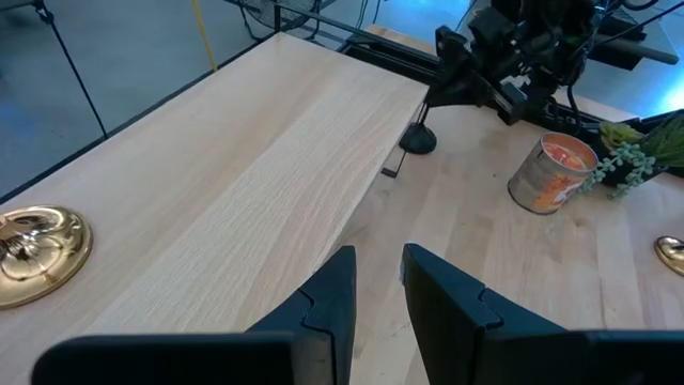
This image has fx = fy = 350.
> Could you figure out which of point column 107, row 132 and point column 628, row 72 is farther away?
Point column 107, row 132 is deeper.
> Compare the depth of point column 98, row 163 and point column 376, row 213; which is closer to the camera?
Looks like point column 98, row 163.
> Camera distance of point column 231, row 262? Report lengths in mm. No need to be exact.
Depth: 215 mm.
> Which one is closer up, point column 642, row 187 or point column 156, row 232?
Should be point column 156, row 232.
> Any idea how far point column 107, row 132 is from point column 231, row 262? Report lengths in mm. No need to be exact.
Just about 1813 mm.
